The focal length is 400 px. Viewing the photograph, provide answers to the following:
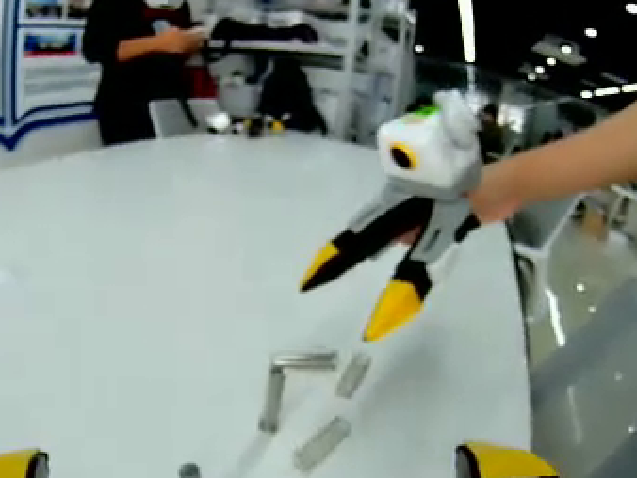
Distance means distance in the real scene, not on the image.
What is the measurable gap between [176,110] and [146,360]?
1.373m

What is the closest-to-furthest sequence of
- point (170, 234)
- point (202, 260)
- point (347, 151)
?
point (202, 260)
point (170, 234)
point (347, 151)

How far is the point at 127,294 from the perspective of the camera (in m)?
0.407

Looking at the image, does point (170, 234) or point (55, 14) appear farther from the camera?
point (55, 14)

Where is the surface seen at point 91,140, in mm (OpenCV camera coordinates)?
(-1439, -674, 2234)

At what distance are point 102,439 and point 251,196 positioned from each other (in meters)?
0.630

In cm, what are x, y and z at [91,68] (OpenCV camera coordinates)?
(-137.3, -112.0, 206.3)

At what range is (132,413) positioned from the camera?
10.22 inches

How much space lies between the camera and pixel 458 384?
36.1 cm

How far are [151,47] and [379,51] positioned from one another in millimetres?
2309

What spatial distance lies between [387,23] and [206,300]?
3375mm

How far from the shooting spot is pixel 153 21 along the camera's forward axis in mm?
1350

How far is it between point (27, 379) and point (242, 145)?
1219 mm

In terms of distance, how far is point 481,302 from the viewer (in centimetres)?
53.2

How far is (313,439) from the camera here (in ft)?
0.885

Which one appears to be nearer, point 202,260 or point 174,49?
point 202,260

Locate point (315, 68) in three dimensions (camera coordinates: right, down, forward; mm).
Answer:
(16, -1163, 2565)

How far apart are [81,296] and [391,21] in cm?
341.5

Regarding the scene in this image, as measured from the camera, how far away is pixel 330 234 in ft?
2.236

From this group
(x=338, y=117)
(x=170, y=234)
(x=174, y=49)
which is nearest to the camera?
(x=170, y=234)

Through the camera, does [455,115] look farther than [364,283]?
No

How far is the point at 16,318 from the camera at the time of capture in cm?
32.0

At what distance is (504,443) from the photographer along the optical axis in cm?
29.3
